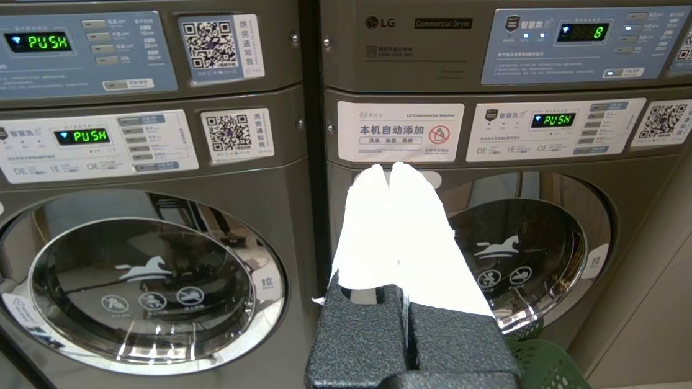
The green laundry basket at pixel (548, 376) and pixel (174, 180): distance, in centimetres? -> 101.2
Pixel (237, 182) and pixel (683, 188): distance, in centimetres? -> 83.8
Pixel (557, 124) and pixel (442, 29): distance, in centimetres? -> 24.7
Pixel (456, 120) and pixel (177, 139): distance, in centimetres? -> 41.8
Which would the camera see as farther away: the green laundry basket at pixel (548, 376) or pixel (177, 139)? -> green laundry basket at pixel (548, 376)
